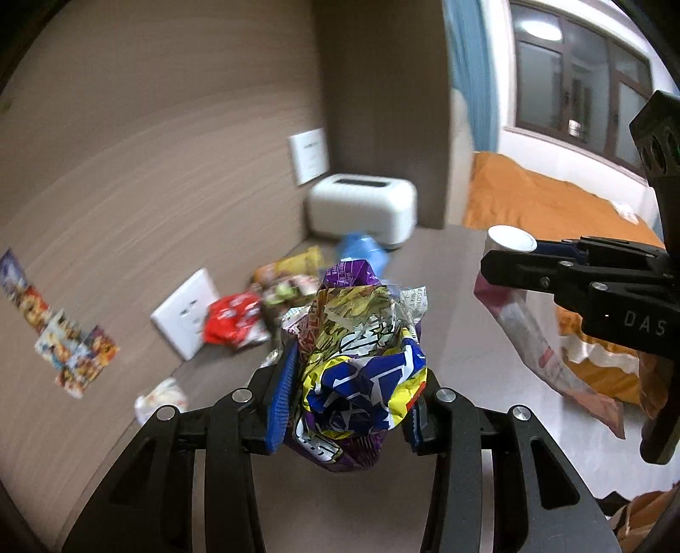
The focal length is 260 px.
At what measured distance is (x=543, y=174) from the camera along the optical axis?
1675 mm

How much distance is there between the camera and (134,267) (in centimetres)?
20.4

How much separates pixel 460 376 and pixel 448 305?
105 millimetres

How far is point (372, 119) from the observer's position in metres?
0.384

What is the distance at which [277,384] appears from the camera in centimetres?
8.6

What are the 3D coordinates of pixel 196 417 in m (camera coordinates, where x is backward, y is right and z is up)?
(-0.070, -0.048, -0.044)

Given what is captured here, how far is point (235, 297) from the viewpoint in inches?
11.32

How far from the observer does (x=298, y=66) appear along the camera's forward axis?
1.012 ft

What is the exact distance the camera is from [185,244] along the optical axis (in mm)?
257

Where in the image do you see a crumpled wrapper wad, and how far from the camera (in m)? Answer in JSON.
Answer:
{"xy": [361, 366], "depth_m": 0.083}

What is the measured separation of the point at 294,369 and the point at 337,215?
351 mm

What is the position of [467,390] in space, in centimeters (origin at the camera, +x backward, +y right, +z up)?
(-22.9, 13.0, -10.7)

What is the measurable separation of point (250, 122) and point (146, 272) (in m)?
0.227

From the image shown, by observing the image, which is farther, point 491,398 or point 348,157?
point 348,157

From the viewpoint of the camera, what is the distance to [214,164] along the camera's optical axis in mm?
259

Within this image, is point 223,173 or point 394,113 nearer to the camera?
point 223,173

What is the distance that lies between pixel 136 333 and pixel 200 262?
11.6 cm

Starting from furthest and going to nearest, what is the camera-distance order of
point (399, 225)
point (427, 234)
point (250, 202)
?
1. point (427, 234)
2. point (399, 225)
3. point (250, 202)
